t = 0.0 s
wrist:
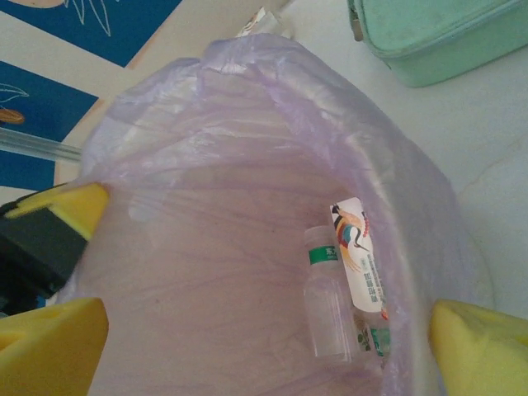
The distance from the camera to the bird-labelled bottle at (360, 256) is 33.6 centimetres.
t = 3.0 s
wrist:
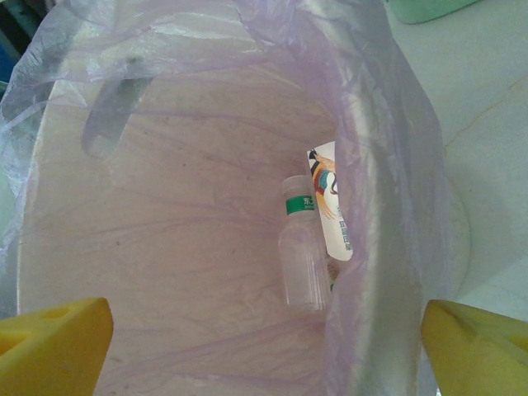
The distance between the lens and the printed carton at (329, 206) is 32.6 centimetres.
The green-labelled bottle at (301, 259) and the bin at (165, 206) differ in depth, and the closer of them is the bin.
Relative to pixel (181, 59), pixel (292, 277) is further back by 18.3 centimetres.
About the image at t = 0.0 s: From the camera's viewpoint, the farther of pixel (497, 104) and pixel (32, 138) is pixel (32, 138).
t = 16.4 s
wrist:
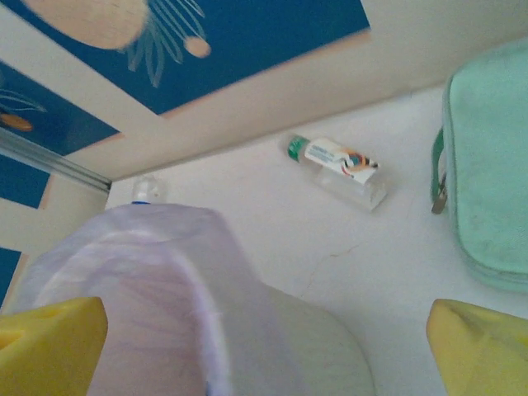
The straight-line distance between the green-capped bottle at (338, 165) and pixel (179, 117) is 34.6 centimetres.
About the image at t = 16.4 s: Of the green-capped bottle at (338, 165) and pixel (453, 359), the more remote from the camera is the green-capped bottle at (338, 165).
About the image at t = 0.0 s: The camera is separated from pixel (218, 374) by 30.0 centimetres.
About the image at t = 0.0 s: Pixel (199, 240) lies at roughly 32.5 centimetres from the camera.
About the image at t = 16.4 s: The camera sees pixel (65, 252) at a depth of 20.9 centimetres.
